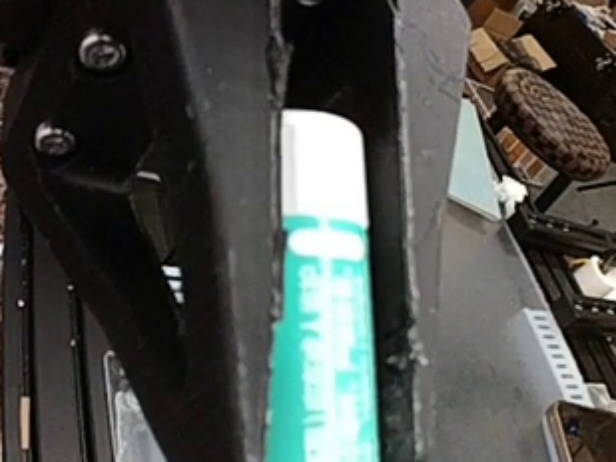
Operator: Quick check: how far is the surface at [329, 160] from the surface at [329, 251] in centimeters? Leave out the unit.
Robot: 1.2
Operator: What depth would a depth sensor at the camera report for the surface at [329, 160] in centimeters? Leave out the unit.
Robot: 8.8
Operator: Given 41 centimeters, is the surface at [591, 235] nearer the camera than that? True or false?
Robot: false
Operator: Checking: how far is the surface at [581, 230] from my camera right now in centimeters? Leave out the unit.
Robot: 74.5
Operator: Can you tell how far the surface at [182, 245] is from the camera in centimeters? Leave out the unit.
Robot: 7.9
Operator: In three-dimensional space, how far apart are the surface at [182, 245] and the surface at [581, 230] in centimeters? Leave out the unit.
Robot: 74.2
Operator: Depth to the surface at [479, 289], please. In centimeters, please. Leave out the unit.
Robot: 59.9
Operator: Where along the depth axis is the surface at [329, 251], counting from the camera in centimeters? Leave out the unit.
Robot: 8.4
